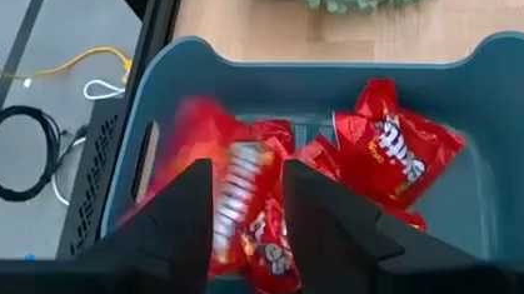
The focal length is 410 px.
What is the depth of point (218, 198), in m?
0.21
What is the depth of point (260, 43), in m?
0.31
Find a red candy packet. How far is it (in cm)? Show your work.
Location: (399, 149)
Edge pixels: (342, 112), (432, 182)
Size in pixels = sqrt((432 - 342)^2 + (182 - 112)^2) = 114 px
Actual size ≈ 6.0 cm
Depth = focal length * actual size / size in pixels = 410 * 6.0 / 114 = 21.6 cm
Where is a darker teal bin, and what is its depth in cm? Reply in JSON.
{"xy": [508, 95], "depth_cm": 19.2}
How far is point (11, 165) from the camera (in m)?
1.37
